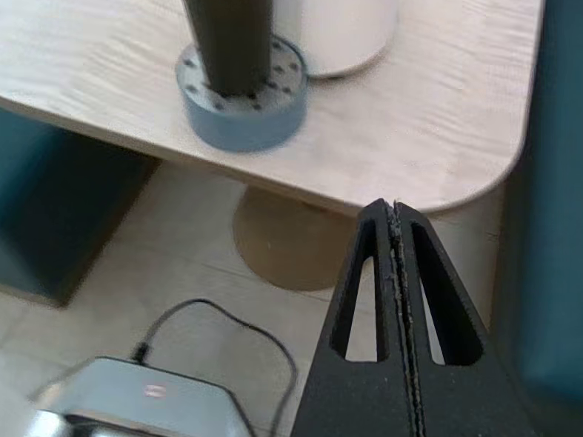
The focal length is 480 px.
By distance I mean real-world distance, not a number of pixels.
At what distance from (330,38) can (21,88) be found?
0.325 m

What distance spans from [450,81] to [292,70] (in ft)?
0.583

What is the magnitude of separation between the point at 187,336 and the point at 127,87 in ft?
2.242

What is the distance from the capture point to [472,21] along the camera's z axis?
0.572m

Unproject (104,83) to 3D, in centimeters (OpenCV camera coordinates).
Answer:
(-19.4, -14.1, 53.2)

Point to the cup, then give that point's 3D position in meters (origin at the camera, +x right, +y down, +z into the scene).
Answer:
(228, 26), at (-0.047, -0.148, 0.382)

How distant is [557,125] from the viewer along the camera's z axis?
0.878m

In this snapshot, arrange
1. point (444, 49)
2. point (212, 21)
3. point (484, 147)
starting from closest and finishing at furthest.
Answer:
point (212, 21), point (484, 147), point (444, 49)

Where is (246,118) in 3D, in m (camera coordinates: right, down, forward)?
(-0.039, -0.087, 0.430)

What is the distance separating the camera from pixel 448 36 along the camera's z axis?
21.97 inches

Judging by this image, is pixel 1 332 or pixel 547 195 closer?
pixel 547 195

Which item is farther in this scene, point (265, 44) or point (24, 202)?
point (24, 202)

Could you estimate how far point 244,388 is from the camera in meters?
1.009

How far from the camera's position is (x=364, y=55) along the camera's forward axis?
1.677 ft

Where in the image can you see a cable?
(246, 324)

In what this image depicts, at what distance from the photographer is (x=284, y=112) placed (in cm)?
44.5

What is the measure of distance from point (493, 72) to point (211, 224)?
853mm

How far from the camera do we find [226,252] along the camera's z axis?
118.5cm

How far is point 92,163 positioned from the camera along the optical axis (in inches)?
41.09
